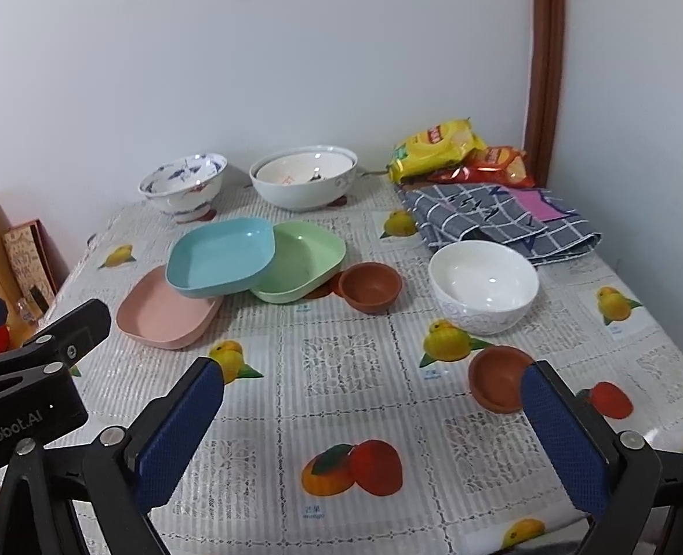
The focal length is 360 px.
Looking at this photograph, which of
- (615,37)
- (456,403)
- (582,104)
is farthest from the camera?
(582,104)

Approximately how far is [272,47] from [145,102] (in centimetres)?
28.6

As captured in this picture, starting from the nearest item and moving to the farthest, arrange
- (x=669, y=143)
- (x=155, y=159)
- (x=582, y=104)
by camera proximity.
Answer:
(x=669, y=143), (x=582, y=104), (x=155, y=159)

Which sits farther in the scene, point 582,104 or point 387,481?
point 582,104

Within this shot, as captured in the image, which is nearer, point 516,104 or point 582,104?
point 582,104

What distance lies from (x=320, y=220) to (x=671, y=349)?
21.59 inches

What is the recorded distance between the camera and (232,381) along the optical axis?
1.127 ft

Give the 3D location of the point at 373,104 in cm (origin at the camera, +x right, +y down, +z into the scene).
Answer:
(5.9, -34.9, 66.3)

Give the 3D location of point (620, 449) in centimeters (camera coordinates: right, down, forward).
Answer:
(6.3, 4.2, 5.7)

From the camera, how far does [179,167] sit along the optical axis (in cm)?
66.2

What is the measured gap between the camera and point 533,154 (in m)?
0.72

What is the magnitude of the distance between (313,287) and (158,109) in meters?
0.53

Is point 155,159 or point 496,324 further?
point 155,159

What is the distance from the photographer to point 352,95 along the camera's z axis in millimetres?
647

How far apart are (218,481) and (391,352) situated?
0.21 meters

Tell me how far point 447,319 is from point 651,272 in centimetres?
43.0

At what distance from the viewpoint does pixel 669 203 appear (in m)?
0.38

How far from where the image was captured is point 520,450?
0.26m

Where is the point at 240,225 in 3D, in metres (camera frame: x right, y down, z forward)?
(-0.140, -0.070, 0.478)

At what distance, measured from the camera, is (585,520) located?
190mm

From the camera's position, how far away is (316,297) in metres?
0.44

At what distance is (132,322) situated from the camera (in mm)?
405

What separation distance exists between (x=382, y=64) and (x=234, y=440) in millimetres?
675
